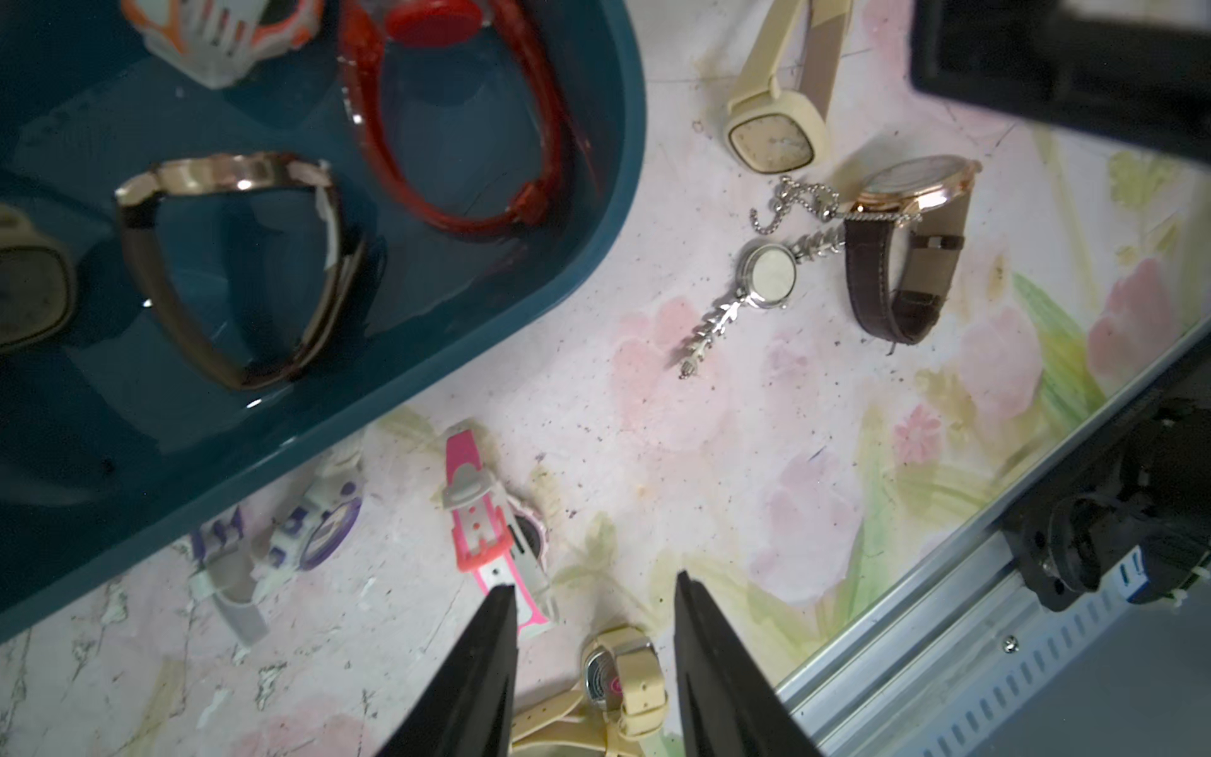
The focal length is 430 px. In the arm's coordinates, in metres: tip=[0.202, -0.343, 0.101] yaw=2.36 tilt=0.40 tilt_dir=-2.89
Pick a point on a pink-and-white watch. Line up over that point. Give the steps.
Pink-and-white watch: pixel (492, 516)
Where the gripper would land: (552, 466)
Offset right in the picture ≈ -0.024 m
Offset up in the picture ≈ -0.004 m
Picture right, in the arm's axes = (cos(yaw), sin(yaw)) = (cos(2.36), sin(2.36)) = (-0.710, 0.704)
Picture up, in the arm's axes = (-sin(yaw), cos(yaw)) = (-0.704, -0.710)
Move = offset right × picture right + offset up × picture up = -0.024 × (-0.710, 0.704) + (-0.004) × (-0.704, -0.710) = (0.020, -0.014) m
Goal = tip + move = (0.202, -0.343) + (0.020, -0.014) = (0.222, -0.357) m
Length of the move = √(0.020² + (-0.014)²) = 0.024 m
Already lined up (within 0.02 m)? 0.024 ≥ 0.02, so no
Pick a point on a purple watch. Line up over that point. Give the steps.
Purple watch: pixel (315, 531)
Where the gripper would land: (552, 466)
Offset right in the picture ≈ -0.081 m
Offset up in the picture ≈ -0.005 m
Picture right, in the arm's axes = (cos(yaw), sin(yaw)) = (cos(2.36), sin(2.36)) = (-0.710, 0.704)
Picture up, in the arm's axes = (-sin(yaw), cos(yaw)) = (-0.704, -0.710)
Move = offset right × picture right + offset up × picture up = -0.081 × (-0.710, 0.704) + (-0.005) × (-0.704, -0.710) = (0.061, -0.053) m
Goal = tip + move = (0.202, -0.343) + (0.061, -0.053) = (0.263, -0.396) m
Length of the move = √(0.061² + (-0.053)²) = 0.081 m
Already lined up (within 0.02 m)? 0.081 ≥ 0.02, so no
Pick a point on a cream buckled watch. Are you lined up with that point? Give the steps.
Cream buckled watch: pixel (623, 665)
Where the gripper would land: (552, 466)
Offset right in the picture ≈ 0.020 m
Offset up in the picture ≈ -0.057 m
Picture right, in the arm's axes = (cos(yaw), sin(yaw)) = (cos(2.36), sin(2.36)) = (-0.710, 0.704)
Picture up, in the arm's axes = (-sin(yaw), cos(yaw)) = (-0.704, -0.710)
Move = offset right × picture right + offset up × picture up = 0.020 × (-0.710, 0.704) + (-0.057) × (-0.704, -0.710) = (0.026, 0.055) m
Goal = tip + move = (0.202, -0.343) + (0.026, 0.055) = (0.228, -0.288) m
Length of the move = √(0.026² + 0.055²) = 0.061 m
Lined up (within 0.02 m)? 0.061 ≥ 0.02, so no
